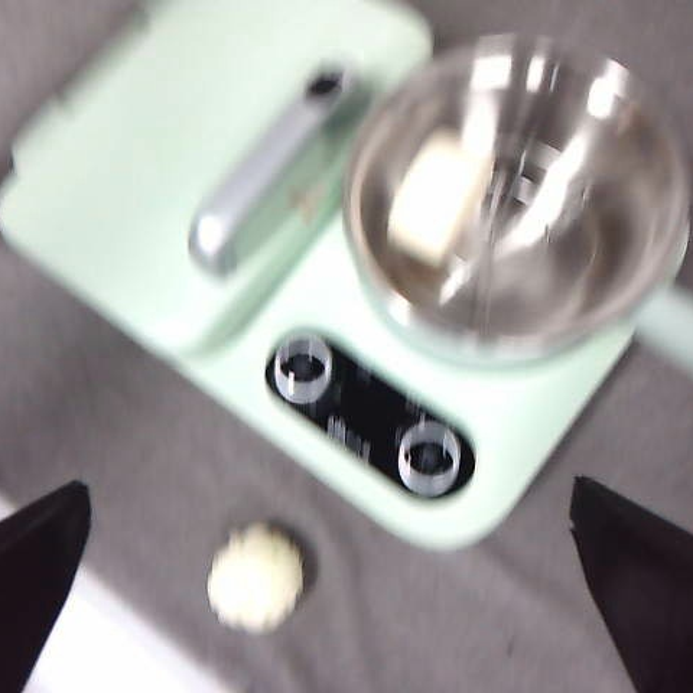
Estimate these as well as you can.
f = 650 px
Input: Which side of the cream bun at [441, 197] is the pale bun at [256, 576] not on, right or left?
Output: Right.
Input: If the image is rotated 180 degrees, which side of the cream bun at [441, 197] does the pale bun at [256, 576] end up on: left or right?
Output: Right.
